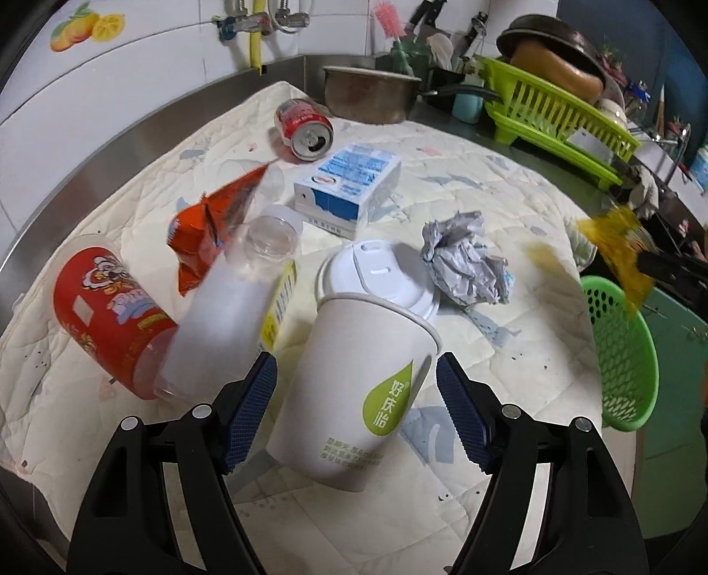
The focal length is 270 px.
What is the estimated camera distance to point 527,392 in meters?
0.162

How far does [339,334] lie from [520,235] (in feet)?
0.823

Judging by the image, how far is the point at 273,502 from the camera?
0.115 meters

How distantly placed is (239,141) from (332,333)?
368 mm

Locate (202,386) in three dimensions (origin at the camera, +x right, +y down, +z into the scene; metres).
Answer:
(-0.090, 0.059, 0.133)

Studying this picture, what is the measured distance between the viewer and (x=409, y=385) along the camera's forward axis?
114 millimetres

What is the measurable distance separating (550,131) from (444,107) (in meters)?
0.274

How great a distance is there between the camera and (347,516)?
0.114 m

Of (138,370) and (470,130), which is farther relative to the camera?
(470,130)

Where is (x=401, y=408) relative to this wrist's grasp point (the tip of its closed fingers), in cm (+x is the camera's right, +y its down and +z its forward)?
(2.0, 1.9, -2.0)

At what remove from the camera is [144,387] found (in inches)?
4.50

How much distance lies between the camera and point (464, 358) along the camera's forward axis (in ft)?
0.586

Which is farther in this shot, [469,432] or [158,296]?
[158,296]

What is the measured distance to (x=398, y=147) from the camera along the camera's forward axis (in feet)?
1.193

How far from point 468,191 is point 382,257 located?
0.182 metres

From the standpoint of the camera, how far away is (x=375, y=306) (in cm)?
12.2

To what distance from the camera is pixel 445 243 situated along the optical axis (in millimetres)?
173

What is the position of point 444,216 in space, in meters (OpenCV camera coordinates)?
(0.092, -0.073, 0.269)

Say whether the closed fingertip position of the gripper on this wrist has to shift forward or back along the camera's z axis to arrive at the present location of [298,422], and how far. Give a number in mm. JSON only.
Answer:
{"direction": "back", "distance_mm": 29}

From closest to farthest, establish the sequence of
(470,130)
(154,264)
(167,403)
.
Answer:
(167,403) < (154,264) < (470,130)

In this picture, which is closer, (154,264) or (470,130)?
(154,264)

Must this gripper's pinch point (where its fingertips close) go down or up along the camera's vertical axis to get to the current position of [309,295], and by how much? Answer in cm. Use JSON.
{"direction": "up", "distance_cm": 2.8}

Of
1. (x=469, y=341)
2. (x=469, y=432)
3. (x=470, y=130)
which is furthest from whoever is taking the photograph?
(x=470, y=130)

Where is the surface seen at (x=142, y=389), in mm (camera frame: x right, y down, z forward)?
(-124, 60, 113)

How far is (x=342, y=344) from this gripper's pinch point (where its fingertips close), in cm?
1.8

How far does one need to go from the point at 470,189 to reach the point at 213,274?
0.300 meters

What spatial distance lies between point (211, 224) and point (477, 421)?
0.161 metres
